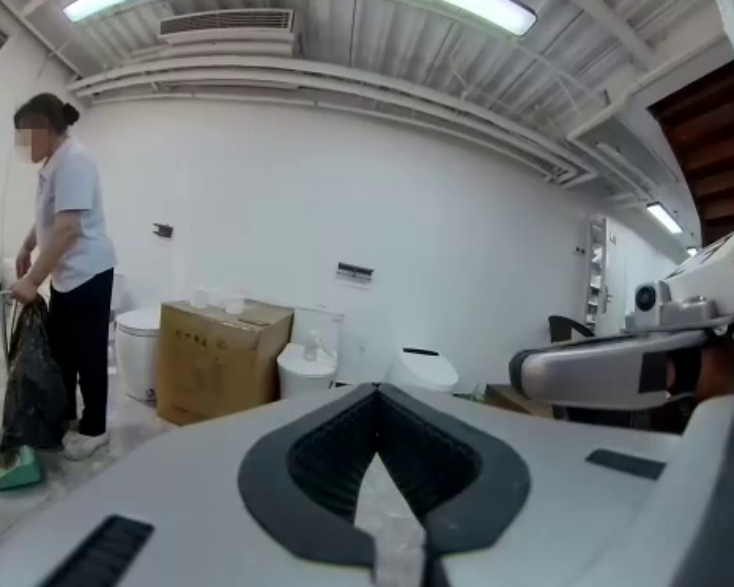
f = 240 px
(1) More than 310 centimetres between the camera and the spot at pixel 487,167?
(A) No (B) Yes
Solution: (A)
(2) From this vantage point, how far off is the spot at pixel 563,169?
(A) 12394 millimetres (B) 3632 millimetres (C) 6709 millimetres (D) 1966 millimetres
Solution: (D)
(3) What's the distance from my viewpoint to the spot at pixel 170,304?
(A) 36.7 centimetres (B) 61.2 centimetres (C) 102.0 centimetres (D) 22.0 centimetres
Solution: (C)
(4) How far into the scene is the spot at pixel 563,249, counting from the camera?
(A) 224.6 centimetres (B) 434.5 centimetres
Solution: (A)
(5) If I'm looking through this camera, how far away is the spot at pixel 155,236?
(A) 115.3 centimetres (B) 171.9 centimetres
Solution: (B)
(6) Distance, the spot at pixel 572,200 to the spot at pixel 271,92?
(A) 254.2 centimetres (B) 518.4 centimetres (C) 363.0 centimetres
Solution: (C)
